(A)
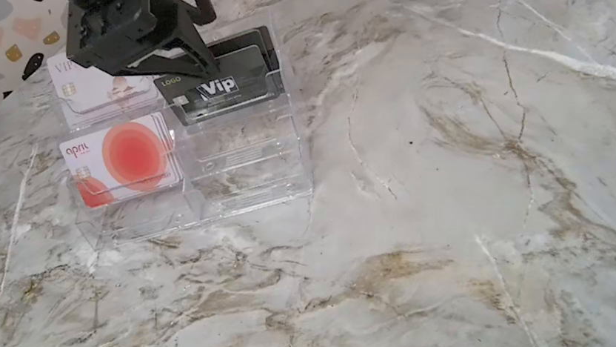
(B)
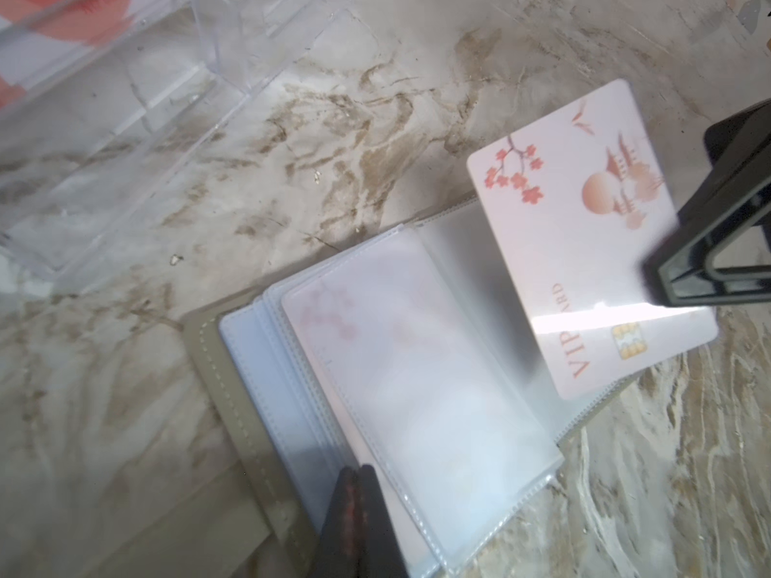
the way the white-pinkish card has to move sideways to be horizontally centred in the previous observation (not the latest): right.
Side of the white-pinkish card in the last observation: right.
